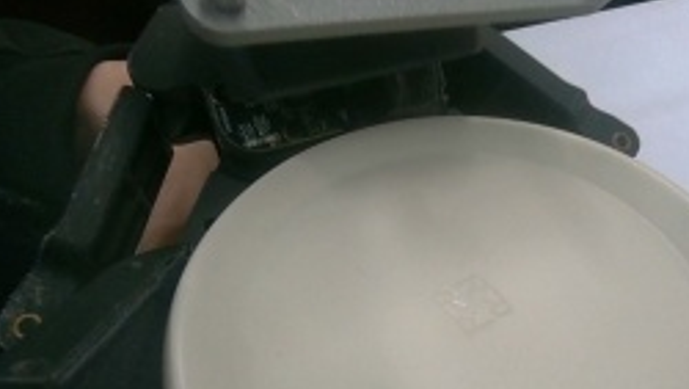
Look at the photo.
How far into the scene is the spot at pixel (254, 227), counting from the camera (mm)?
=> About 86 mm.
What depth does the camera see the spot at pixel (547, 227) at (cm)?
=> About 8.3 cm.
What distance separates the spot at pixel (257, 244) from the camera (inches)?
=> About 3.3 in.
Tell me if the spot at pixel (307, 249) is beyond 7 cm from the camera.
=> Yep.
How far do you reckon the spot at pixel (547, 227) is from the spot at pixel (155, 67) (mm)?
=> About 81 mm.
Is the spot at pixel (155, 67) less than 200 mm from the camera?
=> Yep.
